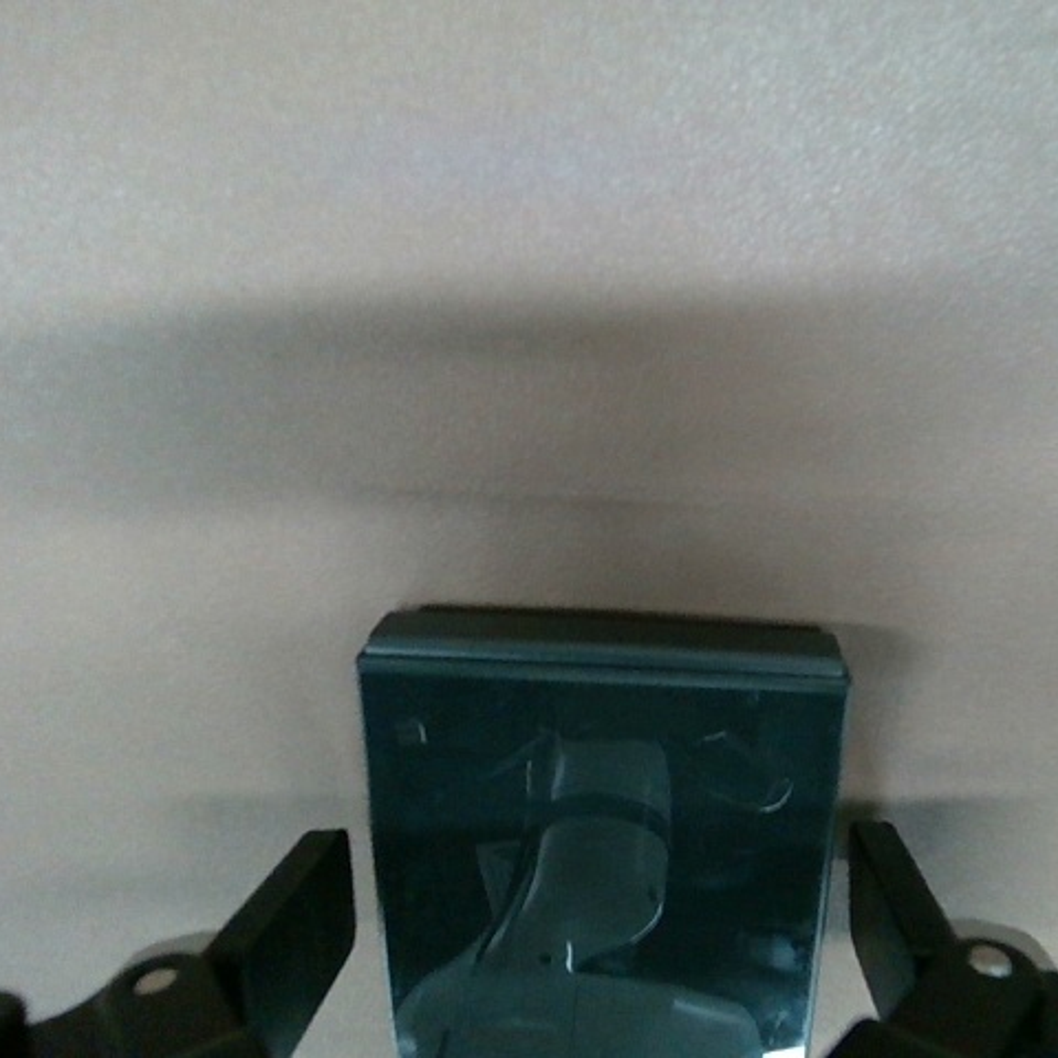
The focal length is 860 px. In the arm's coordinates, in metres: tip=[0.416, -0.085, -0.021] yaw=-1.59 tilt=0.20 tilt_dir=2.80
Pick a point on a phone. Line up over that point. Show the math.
Phone: at (602, 851)
Where the gripper would land: (601, 842)
Gap right in the image ≈ 0.004 m
Gap up in the image ≈ 0.021 m
Image right, in the arm's axes = (cos(yaw), sin(yaw)) = (cos(-1.59), sin(-1.59)) = (-0.019, -1.000)
Image up, in the arm's axes = (-sin(yaw), cos(yaw)) = (1.000, -0.019)
Move = gap right * image right + gap up * image up = 0.004 * (-0.019, -1.000) + 0.021 * (1.000, -0.019) = (0.021, -0.004) m
New position = tip + move = (0.416, -0.085) + (0.021, -0.004) = (0.437, -0.089) m
Distance to move = sqrt(0.021^2 + (-0.004)^2) = 0.021 m
Already lined up (within 0.02 m)? 0.021 >= 0.02, so no
